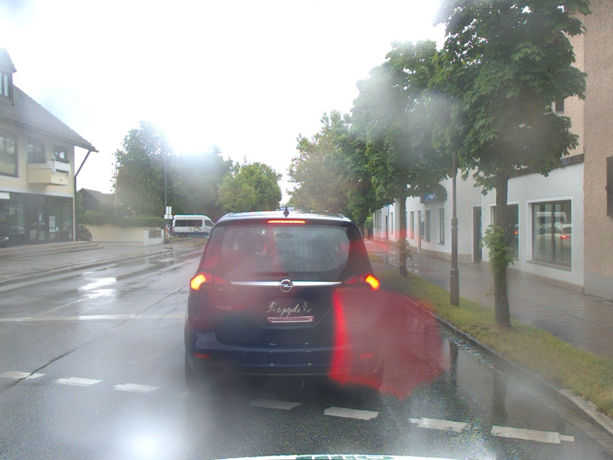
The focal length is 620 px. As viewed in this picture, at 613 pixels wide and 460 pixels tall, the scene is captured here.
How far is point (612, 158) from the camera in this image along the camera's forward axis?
12131mm

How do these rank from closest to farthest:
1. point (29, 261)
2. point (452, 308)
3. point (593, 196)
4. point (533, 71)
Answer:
1. point (533, 71)
2. point (452, 308)
3. point (593, 196)
4. point (29, 261)

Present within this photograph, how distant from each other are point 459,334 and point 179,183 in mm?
49954

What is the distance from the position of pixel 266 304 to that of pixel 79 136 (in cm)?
3901

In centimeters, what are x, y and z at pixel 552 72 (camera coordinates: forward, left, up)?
(758, -303, 184)

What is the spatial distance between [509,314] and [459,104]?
3473 millimetres

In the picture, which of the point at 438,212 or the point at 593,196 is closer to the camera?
the point at 593,196

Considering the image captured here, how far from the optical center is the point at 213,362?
194 inches

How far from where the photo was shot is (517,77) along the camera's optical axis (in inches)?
286

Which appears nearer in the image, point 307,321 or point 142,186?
point 307,321

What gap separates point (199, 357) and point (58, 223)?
37365mm

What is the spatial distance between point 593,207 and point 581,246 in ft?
3.44

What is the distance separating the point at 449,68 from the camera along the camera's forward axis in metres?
8.61

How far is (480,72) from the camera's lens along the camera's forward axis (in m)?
8.07

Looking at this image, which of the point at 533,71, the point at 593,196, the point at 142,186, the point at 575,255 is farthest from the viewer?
the point at 142,186

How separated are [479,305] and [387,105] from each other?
21.4 feet

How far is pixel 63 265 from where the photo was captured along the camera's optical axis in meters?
24.4

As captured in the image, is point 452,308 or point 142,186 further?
point 142,186

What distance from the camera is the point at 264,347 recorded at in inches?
195

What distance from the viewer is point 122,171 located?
183 ft

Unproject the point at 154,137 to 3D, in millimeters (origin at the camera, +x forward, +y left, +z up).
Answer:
(59433, 14553, 8487)

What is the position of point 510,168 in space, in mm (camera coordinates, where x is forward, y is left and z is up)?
(8192, -2712, 784)

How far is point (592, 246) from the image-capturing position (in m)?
13.3
